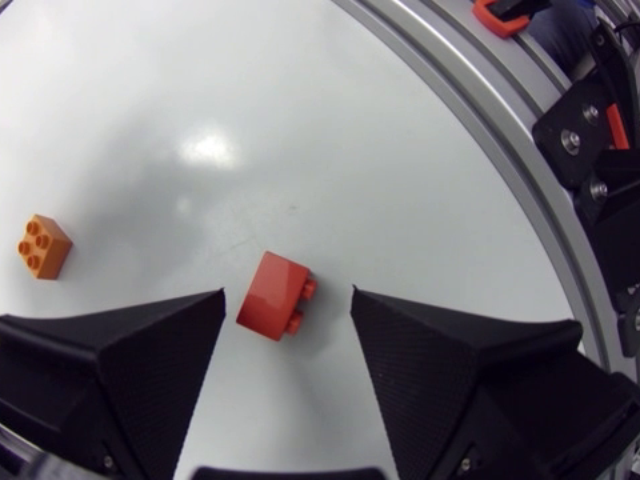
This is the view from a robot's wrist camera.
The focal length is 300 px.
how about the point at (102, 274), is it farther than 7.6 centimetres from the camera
Yes
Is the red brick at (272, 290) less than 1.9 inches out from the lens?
No
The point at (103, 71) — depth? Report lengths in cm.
16.5 centimetres
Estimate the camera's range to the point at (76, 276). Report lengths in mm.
144 millimetres
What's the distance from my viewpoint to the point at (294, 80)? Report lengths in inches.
6.4 inches
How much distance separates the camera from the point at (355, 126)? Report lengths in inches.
6.2 inches
